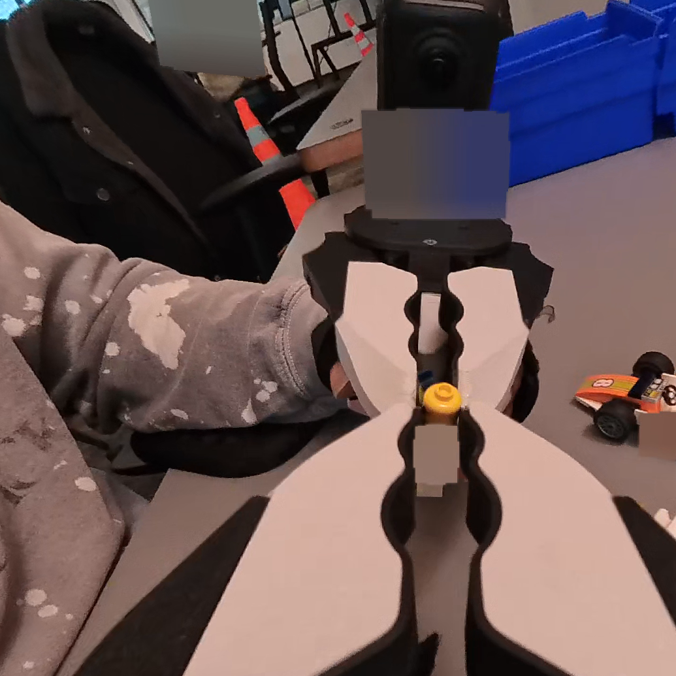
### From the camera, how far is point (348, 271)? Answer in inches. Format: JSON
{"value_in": 8.3}

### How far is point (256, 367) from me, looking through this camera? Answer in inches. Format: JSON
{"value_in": 14.0}

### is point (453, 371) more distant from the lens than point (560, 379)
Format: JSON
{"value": false}

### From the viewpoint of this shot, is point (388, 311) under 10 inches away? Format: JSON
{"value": true}

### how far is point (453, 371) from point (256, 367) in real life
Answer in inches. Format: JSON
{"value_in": 8.5}

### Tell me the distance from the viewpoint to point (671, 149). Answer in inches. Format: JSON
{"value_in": 20.2}

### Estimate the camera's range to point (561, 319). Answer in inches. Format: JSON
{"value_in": 14.1}

